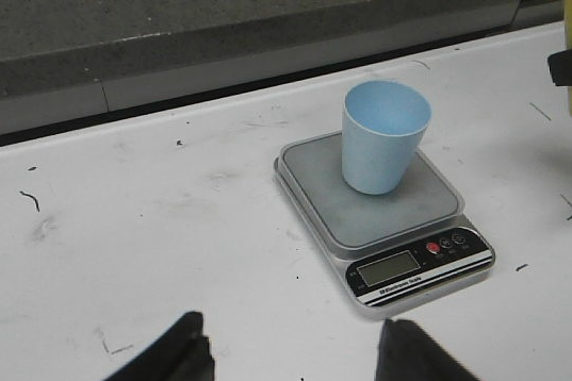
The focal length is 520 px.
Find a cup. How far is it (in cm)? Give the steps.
Position in the image: (386, 114)
Edge pixels: (351, 186), (399, 84)
Size in pixels = sqrt((399 - 351)^2 + (186 - 84)^2) = 113 px
Real size: about 9.9 cm
Distance from the camera = focal length * real size / size in pixels = 520 * 9.9 / 113 = 45.6 cm
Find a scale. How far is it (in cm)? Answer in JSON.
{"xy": [403, 247], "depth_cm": 47.1}
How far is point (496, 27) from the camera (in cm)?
77.9
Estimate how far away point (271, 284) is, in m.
0.461
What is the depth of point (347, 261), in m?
0.457
